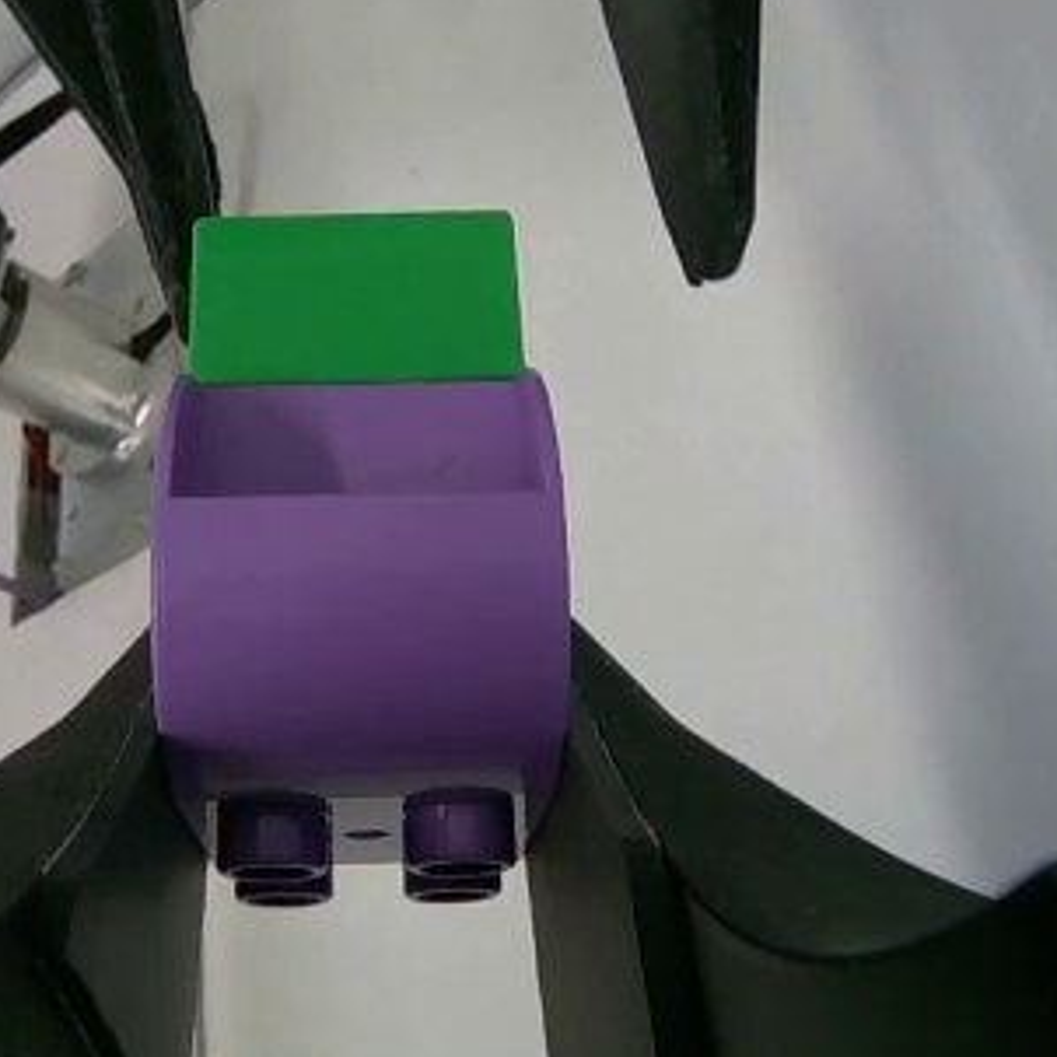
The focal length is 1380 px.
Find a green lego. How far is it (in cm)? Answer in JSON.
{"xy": [351, 302], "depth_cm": 13.2}
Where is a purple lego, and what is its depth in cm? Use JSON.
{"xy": [358, 596], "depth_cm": 10.5}
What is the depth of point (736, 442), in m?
0.43
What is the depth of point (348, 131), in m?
0.64
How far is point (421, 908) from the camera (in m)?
0.45
